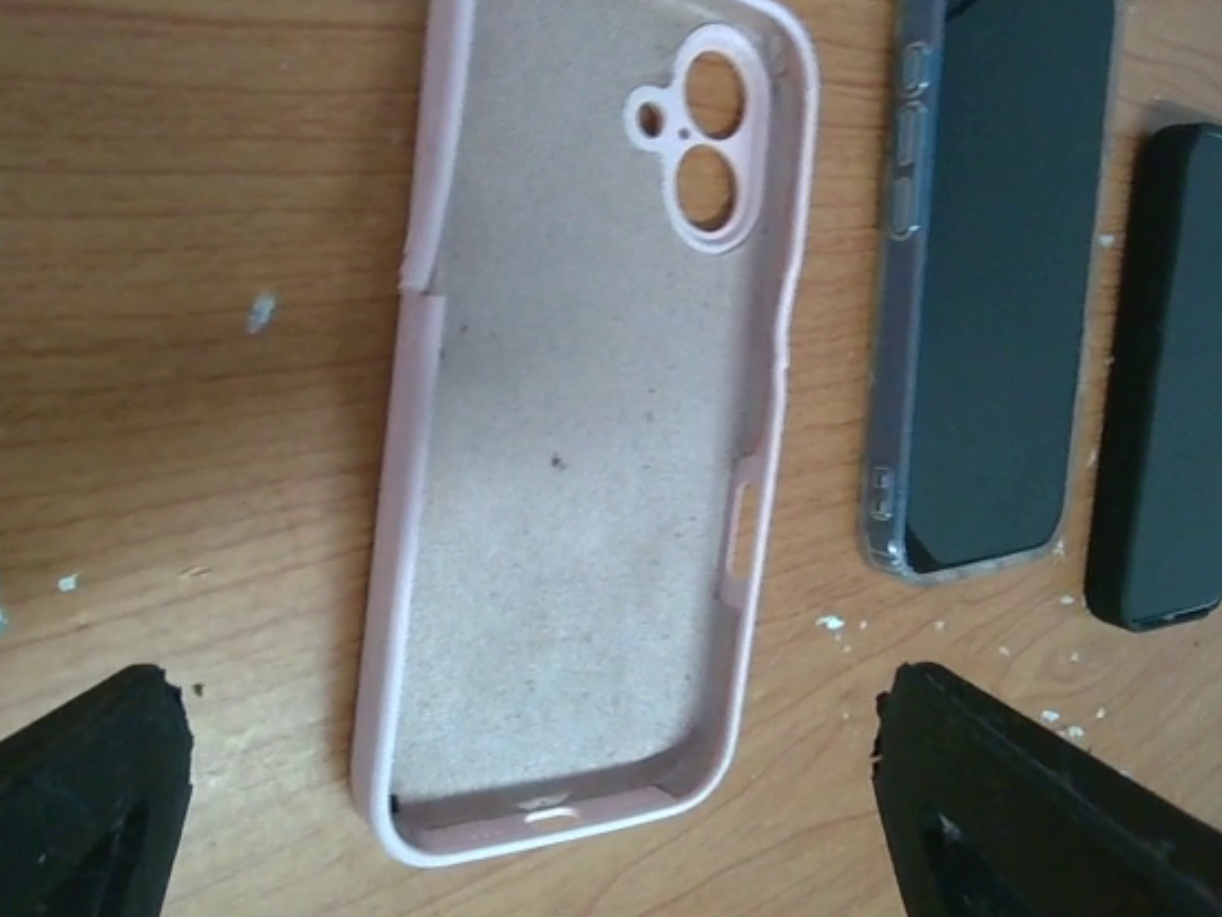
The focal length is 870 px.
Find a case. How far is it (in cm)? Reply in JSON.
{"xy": [583, 441], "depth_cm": 15.7}
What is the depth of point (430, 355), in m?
0.130
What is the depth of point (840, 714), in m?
0.205
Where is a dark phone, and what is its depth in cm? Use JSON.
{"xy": [1163, 508], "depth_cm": 25.9}
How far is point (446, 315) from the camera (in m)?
0.140
